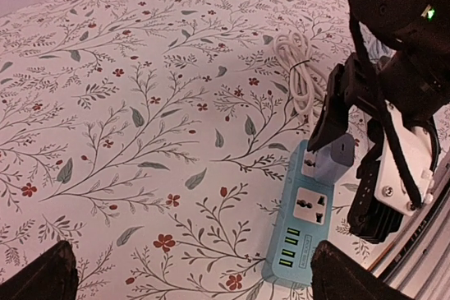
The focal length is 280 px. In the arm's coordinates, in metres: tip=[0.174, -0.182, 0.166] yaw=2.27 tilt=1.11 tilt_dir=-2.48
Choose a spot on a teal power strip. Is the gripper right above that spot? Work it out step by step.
Teal power strip: at (304, 214)
Going straight down, the gripper lands at: (179, 290)
Offset right in the picture ≈ 0.116 m
Offset up in the picture ≈ 0.065 m
Picture right, in the arm's axes = (cos(yaw), sin(yaw)) = (cos(2.27), sin(2.27)) = (-0.644, 0.765)
Picture up, in the arm's axes = (-sin(yaw), cos(yaw)) = (-0.765, -0.644)
Move = offset right · picture right + offset up · picture up = 0.116 · (-0.644, 0.765) + 0.065 · (-0.765, -0.644) = (-0.124, 0.047) m
Goal = tip + move = (0.174, -0.182) + (-0.124, 0.047) = (0.050, -0.135) m
Length of the move = √((-0.124)² + 0.047²) = 0.133 m
Lined up (within 0.02 m)? 0.133 ≥ 0.02, so no
